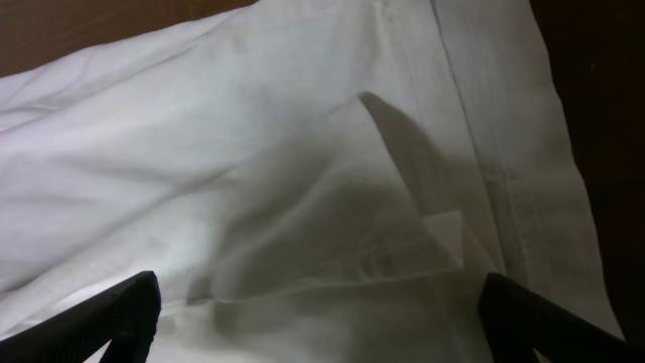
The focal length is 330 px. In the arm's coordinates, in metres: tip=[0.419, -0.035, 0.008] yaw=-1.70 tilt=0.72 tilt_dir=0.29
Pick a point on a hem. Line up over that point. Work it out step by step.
Hem: at (514, 172)
Where the gripper would land: (339, 292)
Gap right in the picture ≈ 0.057 m
Gap up in the picture ≈ 0.039 m
Picture right, in the arm's axes = (cos(yaw), sin(yaw)) = (cos(-1.70), sin(-1.70)) = (-0.129, -0.992)
Picture up, in the arm's axes = (-sin(yaw), cos(yaw)) = (0.992, -0.129)
Move = gap right · picture right + gap up · picture up = 0.057 · (-0.129, -0.992) + 0.039 · (0.992, -0.129) = (0.031, -0.062) m
Target = tip + move = (0.419, -0.035) + (0.031, -0.062) = (0.450, -0.097) m
Length of the move = √(0.031² + (-0.062)²) = 0.069 m
Already lined up (within 0.02 m)? 0.069 ≥ 0.02, so no
